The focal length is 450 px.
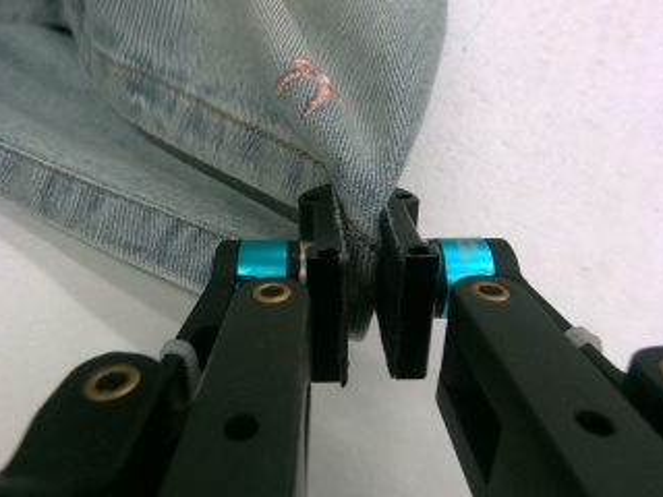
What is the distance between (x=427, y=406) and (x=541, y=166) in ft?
0.335

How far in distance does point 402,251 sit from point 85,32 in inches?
5.84

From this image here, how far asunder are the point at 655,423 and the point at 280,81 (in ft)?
0.352

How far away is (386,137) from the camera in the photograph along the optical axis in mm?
114

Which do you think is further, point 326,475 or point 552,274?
point 552,274

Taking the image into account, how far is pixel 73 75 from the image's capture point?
0.556ft

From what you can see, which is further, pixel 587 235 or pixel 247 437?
pixel 587 235

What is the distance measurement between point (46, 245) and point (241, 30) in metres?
0.093

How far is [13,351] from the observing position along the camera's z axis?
0.125 m

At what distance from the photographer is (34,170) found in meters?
0.144

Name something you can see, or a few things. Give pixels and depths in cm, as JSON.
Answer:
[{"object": "jean shorts", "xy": [233, 94], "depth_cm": 14.2}]

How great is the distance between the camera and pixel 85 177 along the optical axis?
0.139m

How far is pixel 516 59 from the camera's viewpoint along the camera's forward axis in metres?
0.204

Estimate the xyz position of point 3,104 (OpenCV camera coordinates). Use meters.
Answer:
(-0.123, -0.054, 0.164)

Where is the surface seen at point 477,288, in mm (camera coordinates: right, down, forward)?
(24, 7, 76)

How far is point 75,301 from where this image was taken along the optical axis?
0.134m

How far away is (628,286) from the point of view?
145mm

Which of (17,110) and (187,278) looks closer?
(187,278)
